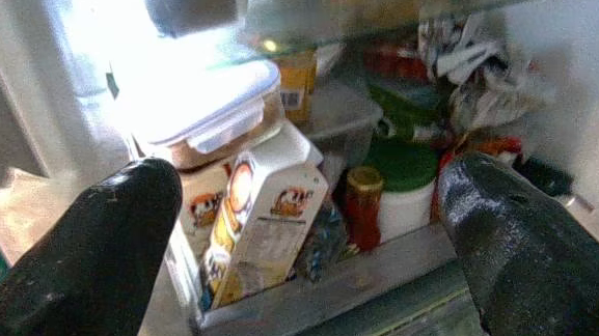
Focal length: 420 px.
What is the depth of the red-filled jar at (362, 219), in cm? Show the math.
Real size ≈ 9.6 cm
Endpoints: (361, 249), (366, 167)
Apparent size = √((366 − 361)² + (249 − 167)²) = 82 px
Depth = focal length × real size / apparent size = 420 × 9.6 / 82 = 49.2 cm
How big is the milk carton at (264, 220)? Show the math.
Real size ≈ 18.9 cm
Endpoints: (235, 300), (297, 131)
Apparent size = √((297 − 235)² + (300 − 131)²) = 180 px
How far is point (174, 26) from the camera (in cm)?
33.0
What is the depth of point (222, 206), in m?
0.461
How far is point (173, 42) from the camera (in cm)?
33.6
